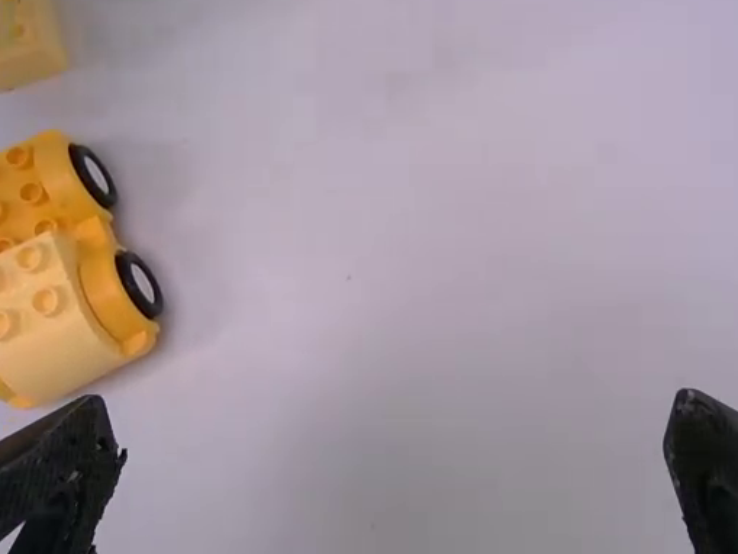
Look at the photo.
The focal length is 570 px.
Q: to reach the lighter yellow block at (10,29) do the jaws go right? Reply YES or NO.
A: NO
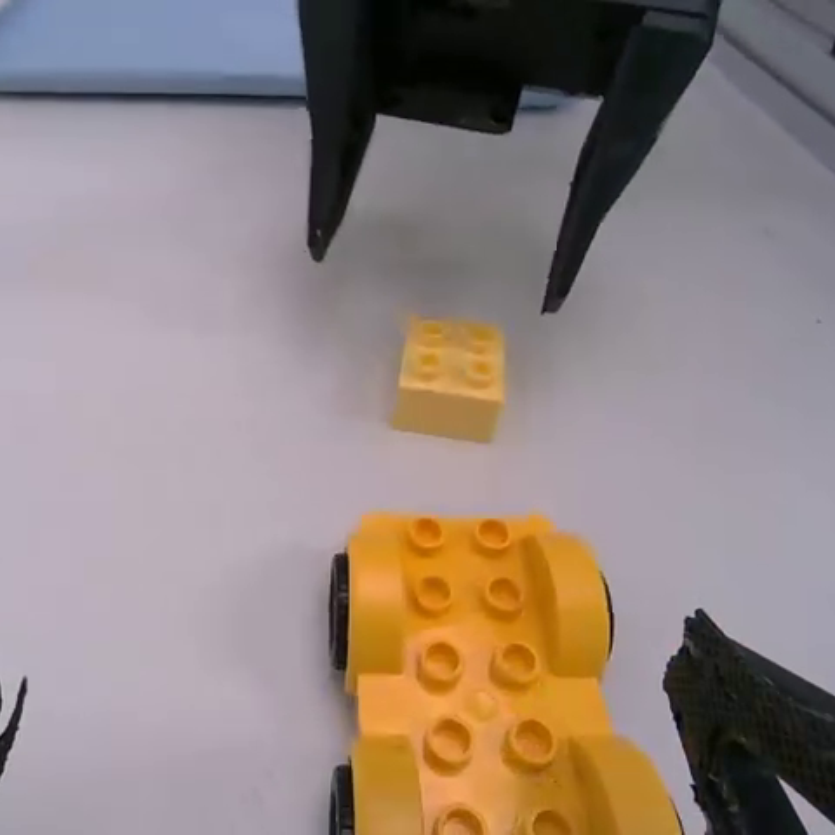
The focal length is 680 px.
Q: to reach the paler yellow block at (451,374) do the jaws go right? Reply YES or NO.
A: YES
